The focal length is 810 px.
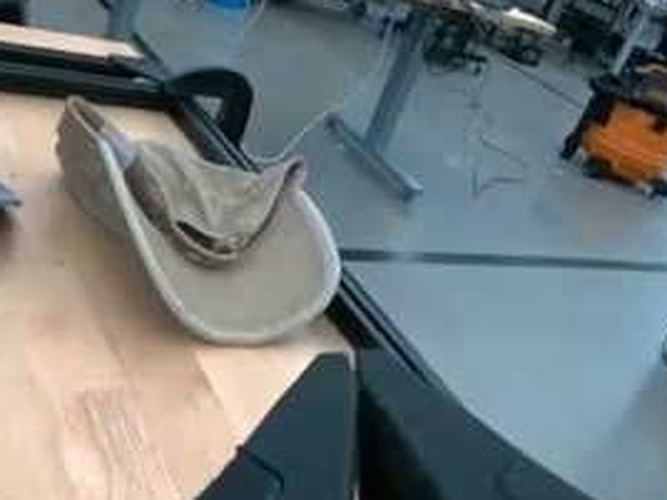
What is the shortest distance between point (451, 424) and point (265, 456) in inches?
0.78

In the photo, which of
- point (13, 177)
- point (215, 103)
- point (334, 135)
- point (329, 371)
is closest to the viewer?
point (329, 371)

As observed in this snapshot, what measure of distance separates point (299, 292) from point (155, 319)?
0.097 m

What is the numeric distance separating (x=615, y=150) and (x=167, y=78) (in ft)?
12.263

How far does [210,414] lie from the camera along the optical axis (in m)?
0.418

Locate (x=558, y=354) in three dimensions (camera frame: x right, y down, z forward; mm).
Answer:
(671, 314, 2476)

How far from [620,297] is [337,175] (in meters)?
1.127

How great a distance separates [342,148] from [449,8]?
0.771 metres

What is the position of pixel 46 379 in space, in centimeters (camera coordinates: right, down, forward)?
(-14.7, 6.6, 39.7)

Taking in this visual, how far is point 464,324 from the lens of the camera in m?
2.423

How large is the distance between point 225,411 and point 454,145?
11.613 ft

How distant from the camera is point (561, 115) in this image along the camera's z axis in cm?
502.4

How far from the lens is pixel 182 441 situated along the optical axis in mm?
395

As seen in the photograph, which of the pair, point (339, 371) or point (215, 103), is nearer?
point (339, 371)

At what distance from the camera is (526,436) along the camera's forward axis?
2049 millimetres

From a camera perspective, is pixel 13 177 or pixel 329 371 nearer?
pixel 329 371

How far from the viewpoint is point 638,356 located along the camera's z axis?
265.1 centimetres

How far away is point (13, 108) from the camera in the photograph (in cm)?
65.7

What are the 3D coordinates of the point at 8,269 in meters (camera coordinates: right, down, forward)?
(-0.194, 0.012, 0.462)

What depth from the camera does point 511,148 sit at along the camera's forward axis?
13.577 feet

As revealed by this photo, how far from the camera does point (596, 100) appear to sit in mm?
4149

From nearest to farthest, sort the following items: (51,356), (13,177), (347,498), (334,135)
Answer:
(347,498) < (51,356) < (13,177) < (334,135)

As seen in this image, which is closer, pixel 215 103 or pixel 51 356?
pixel 51 356
